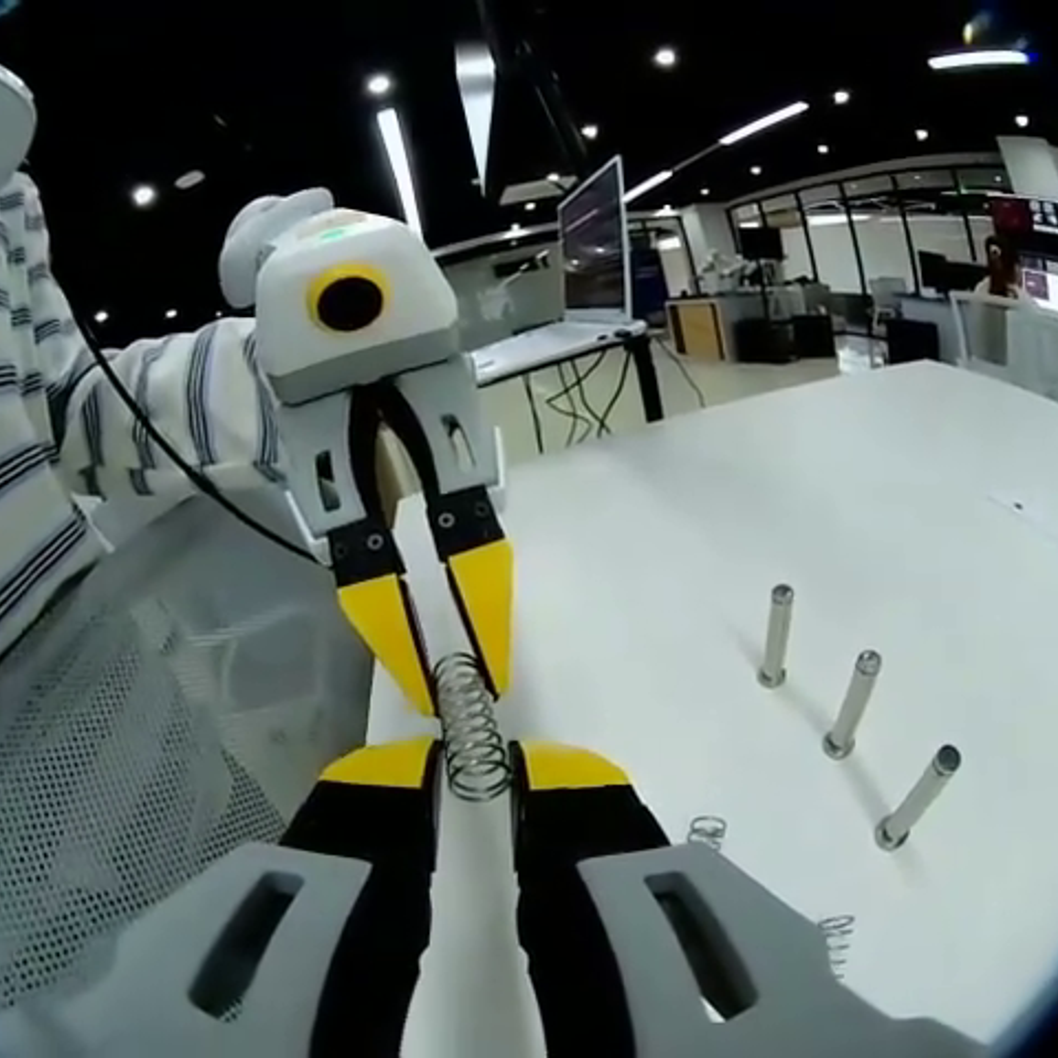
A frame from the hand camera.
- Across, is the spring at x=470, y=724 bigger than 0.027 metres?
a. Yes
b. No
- b
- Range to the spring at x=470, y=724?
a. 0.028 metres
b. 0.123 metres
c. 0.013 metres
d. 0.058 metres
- b
